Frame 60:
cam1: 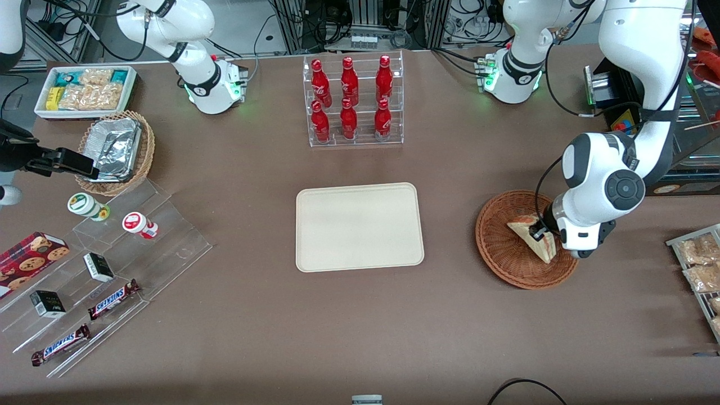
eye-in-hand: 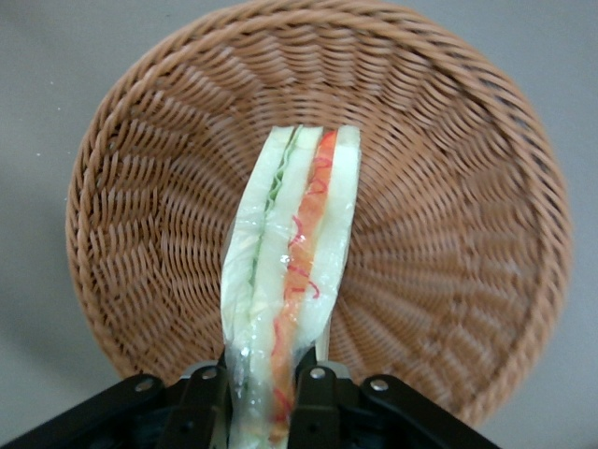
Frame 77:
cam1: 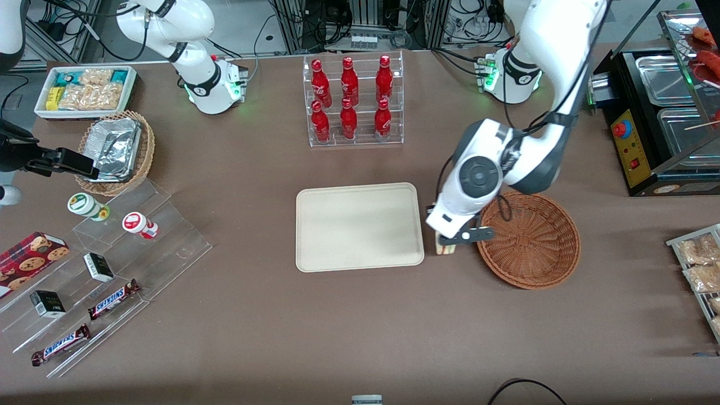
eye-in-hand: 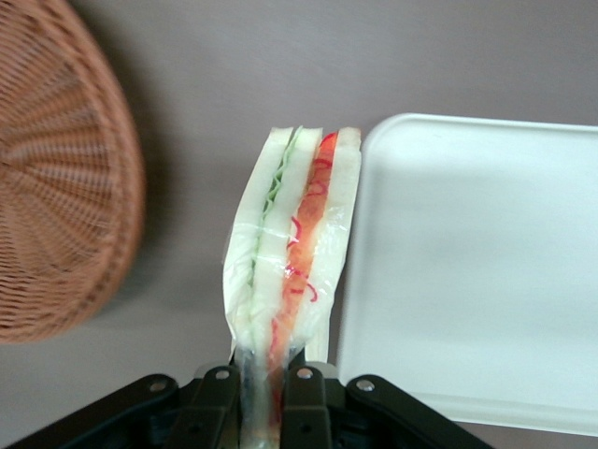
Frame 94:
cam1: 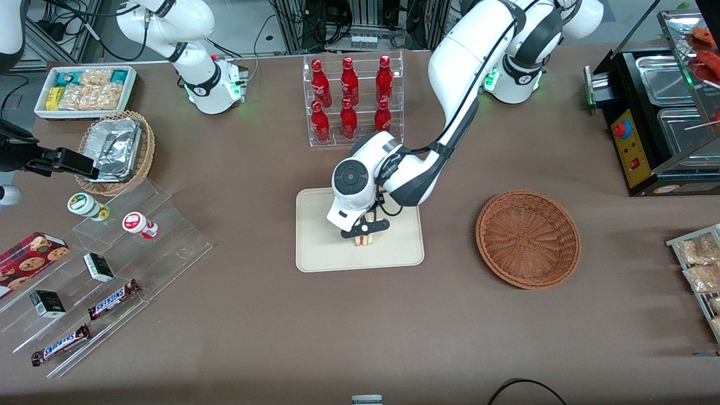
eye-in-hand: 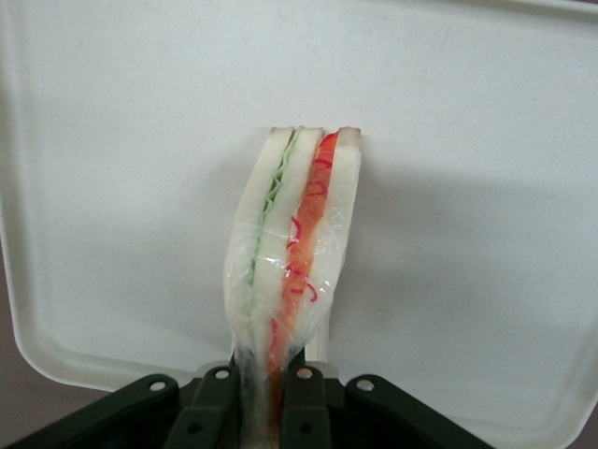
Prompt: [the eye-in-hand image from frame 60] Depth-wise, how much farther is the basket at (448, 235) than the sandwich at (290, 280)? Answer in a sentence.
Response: The basket at (448, 235) is farther by 95 millimetres.

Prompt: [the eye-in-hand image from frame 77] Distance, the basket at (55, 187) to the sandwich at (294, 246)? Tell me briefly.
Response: ~245 millimetres

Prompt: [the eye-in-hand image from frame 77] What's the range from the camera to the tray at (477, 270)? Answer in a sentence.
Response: The tray at (477, 270) sits about 295 millimetres away.

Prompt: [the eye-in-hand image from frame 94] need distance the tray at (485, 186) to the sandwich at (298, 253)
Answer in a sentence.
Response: I'd say 122 millimetres.

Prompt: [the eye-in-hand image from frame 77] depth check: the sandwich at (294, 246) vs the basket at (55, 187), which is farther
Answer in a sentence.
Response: The basket is more distant.

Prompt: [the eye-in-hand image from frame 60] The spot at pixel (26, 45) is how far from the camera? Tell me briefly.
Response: Depth: 247 millimetres.

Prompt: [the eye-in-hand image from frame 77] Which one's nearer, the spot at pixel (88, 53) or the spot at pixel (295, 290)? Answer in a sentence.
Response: The spot at pixel (295, 290) is nearer.

